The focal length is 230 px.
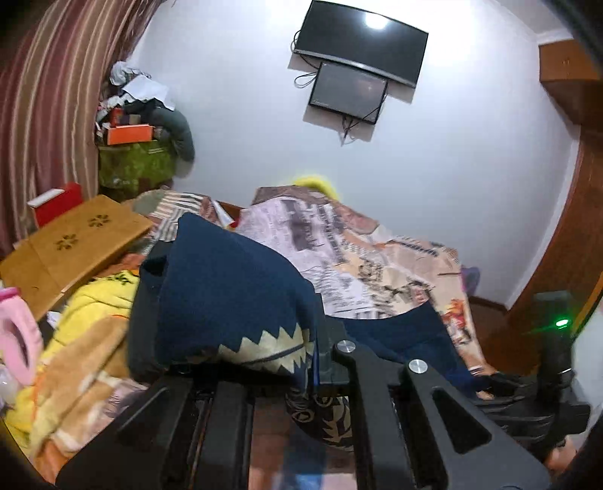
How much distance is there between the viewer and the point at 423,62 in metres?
0.915

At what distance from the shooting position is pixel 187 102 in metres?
1.207

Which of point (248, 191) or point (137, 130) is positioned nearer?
point (137, 130)

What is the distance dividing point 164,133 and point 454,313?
1.618m

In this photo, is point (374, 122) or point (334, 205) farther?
point (374, 122)

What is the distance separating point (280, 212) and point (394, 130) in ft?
3.306

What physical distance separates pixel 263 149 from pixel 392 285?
1121 millimetres

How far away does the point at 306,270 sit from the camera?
0.484 m

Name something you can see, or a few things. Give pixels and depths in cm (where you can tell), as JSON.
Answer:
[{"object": "wooden lap tray", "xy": [72, 245]}, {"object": "striped curtain", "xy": [49, 94]}, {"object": "navy sweater", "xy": [230, 287], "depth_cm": 7.2}, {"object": "bed", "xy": [377, 271], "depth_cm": 57.7}]

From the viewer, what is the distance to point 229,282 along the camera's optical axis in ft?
0.238

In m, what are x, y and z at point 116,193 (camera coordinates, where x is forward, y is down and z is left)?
(1.072, -0.308, 1.159)

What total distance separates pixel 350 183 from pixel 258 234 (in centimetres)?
98.2

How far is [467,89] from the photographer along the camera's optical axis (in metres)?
0.918

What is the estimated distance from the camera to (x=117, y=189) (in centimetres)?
105.5

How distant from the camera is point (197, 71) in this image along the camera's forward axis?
3.616 feet

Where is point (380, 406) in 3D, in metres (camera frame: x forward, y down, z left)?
(0.048, 0.044, -0.021)

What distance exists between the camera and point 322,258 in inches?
21.15

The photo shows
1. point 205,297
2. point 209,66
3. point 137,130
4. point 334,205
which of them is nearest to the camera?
point 205,297
